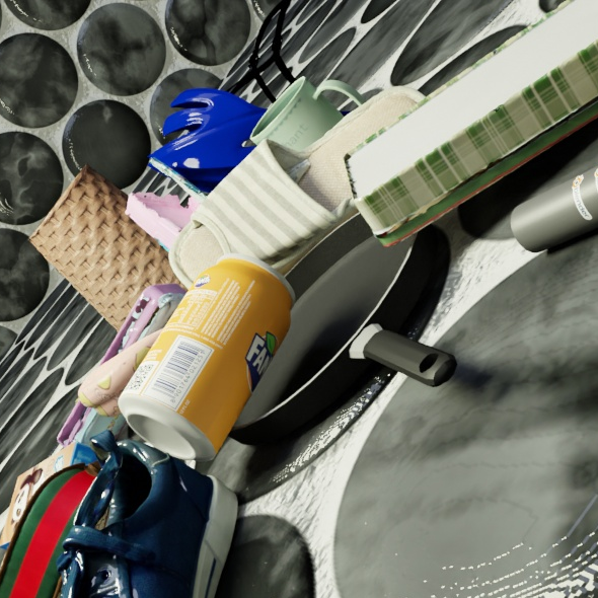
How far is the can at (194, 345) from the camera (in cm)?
67.3
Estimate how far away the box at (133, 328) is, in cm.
97.9
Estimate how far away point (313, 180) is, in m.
0.80
